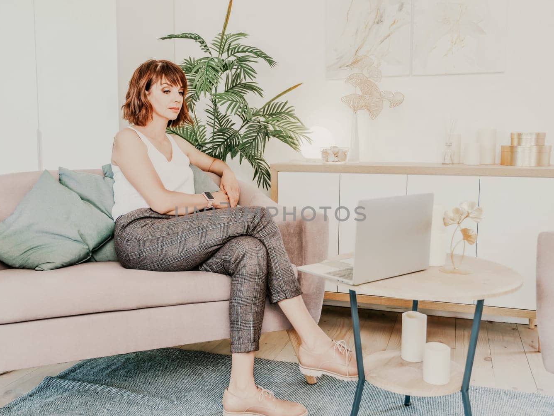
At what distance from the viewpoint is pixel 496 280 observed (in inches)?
54.6

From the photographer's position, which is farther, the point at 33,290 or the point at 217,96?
the point at 217,96

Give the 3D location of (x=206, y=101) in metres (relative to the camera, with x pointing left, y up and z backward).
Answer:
(0.43, 0.65, -3.13)

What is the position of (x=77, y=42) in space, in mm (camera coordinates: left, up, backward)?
(1059, 878, -2717)

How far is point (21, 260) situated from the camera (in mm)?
1704

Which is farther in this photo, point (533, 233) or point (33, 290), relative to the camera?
point (533, 233)

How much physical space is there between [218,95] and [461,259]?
1427mm

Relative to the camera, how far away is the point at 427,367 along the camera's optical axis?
1.44m

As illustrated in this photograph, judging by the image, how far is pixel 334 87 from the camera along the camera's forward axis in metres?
2.91

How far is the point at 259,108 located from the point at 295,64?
12.8 inches

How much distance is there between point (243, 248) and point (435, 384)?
0.69 meters

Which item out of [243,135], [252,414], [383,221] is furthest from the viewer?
[243,135]

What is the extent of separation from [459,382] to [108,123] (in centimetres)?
212

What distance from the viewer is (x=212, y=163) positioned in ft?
7.43

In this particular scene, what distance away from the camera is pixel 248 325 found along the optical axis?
5.25ft

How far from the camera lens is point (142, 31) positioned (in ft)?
9.30

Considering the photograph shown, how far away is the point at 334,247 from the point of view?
8.55 feet

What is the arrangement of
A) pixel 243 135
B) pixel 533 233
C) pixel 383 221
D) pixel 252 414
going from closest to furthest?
pixel 383 221 < pixel 252 414 < pixel 533 233 < pixel 243 135

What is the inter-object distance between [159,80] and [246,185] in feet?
1.98

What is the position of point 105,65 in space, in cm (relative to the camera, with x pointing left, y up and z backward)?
(89, 74, -266)

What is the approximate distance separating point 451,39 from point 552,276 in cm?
163

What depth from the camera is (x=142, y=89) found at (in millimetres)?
1944

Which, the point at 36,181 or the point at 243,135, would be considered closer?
the point at 36,181
